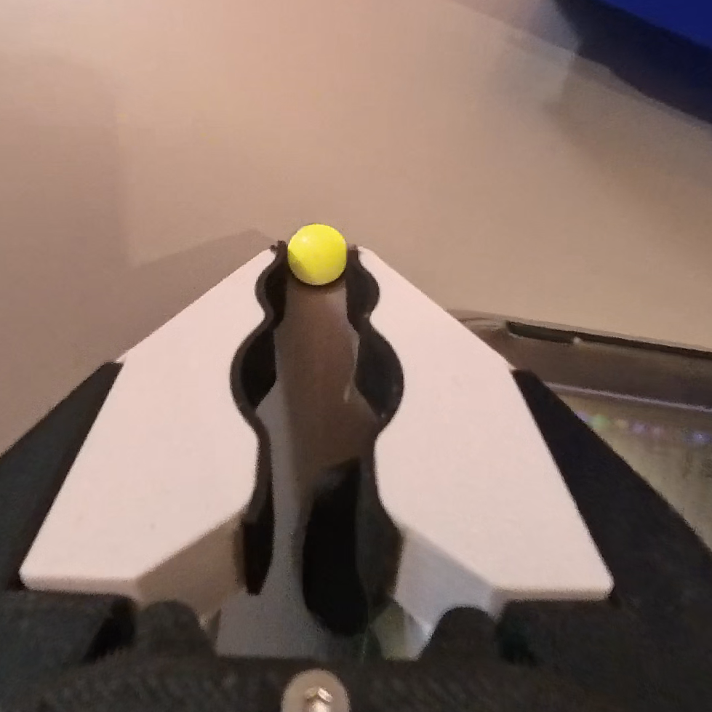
- When you look at this picture and think about how far things are from the camera, which would you say is nearer, the surface at (12, 404) or the surface at (637, 490)?
- The surface at (637, 490).
- is the surface at (694, 305) further away than 7.9 centimetres from cam
- Yes.
- Need depth of the surface at (216, 167) from the camera.
- Around 14.9 centimetres.
- How far apart, point to point, are the surface at (12, 404) and the surface at (694, 305)?
- Around 18.6 centimetres.
- How far does the camera sit from the surface at (391, 612)?
- Around 14.0 centimetres.
- Determine the distance from the surface at (137, 18) to the surface at (216, 167).
- Around 4.4 centimetres.
